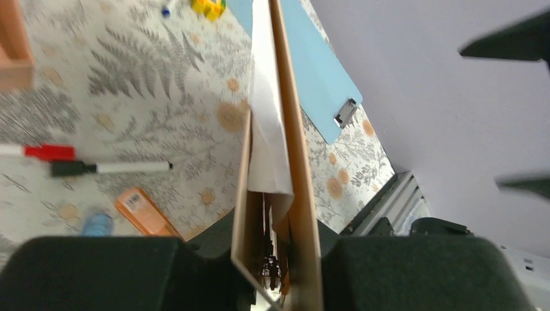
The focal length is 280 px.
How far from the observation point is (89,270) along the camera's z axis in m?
0.032

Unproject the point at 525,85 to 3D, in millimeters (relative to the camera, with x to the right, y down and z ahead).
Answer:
(469, -137, 521)

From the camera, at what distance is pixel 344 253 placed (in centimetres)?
3.5

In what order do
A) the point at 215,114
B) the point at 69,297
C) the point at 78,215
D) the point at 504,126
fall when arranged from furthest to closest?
the point at 504,126, the point at 215,114, the point at 78,215, the point at 69,297

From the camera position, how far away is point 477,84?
22.23 inches

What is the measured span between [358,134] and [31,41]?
529 millimetres

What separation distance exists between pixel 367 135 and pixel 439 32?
0.254 metres

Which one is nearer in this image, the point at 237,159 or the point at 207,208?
the point at 207,208

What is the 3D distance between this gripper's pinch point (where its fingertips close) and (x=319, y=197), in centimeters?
31.5

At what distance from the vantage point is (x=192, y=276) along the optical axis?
40 millimetres

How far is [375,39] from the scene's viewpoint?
25.68 inches

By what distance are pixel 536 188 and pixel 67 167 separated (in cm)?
33.1

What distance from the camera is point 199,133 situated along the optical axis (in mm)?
345

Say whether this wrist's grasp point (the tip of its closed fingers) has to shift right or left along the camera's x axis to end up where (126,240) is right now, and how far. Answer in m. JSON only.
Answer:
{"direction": "left", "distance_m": 0.017}

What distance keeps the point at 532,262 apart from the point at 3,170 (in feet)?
1.849

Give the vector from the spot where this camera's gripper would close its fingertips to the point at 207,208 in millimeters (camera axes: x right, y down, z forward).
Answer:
(-77, 39, 172)

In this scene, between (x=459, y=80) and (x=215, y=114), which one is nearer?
(x=215, y=114)

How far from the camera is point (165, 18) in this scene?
1.198 ft

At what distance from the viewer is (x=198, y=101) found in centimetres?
36.0

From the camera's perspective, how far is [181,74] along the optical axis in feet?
1.164

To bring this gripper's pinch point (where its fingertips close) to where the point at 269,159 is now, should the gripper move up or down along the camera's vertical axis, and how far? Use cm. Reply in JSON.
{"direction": "up", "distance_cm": 1.9}

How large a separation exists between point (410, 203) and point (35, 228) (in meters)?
0.663

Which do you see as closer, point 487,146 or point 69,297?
point 69,297

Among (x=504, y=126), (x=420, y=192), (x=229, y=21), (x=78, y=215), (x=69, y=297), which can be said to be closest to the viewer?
(x=69, y=297)

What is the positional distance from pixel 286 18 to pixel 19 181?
19.78 inches

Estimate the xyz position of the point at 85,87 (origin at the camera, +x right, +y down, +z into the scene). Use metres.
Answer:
(-0.191, -0.072, 0.277)

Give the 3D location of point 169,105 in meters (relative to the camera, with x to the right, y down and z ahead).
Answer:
(-0.127, -0.062, 0.330)
